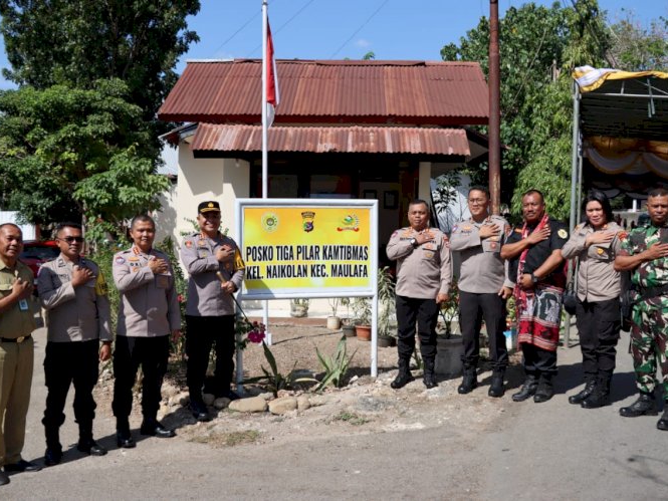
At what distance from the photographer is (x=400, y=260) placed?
676 centimetres

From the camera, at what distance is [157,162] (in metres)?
23.5

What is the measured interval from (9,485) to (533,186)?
15840 mm

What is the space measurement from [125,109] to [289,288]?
14.2 meters

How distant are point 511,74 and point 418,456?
66.9 feet

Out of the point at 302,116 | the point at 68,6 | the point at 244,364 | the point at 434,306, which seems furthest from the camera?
the point at 68,6

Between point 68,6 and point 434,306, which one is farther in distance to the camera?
point 68,6

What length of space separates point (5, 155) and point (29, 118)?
1122 mm

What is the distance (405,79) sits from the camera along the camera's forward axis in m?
14.0

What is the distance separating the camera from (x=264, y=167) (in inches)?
339

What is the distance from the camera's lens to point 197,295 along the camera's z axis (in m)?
5.88

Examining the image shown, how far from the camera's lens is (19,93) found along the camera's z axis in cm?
1836

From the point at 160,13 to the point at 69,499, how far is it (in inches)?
838

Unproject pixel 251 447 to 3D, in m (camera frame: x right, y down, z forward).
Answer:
(-0.62, 1.49, 5.24)

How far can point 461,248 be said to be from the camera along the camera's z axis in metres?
6.37

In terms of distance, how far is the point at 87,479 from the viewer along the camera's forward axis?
4.61m

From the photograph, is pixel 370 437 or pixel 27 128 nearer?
pixel 370 437

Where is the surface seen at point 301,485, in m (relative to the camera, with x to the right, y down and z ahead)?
(-0.21, 1.51, 4.46)

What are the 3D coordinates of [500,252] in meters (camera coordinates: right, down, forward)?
(1.51, 0.02, 6.29)

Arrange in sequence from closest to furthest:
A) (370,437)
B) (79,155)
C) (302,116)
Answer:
(370,437) → (302,116) → (79,155)

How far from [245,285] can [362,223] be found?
4.41 feet

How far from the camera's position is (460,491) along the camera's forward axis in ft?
14.2

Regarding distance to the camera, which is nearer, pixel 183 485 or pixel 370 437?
pixel 183 485
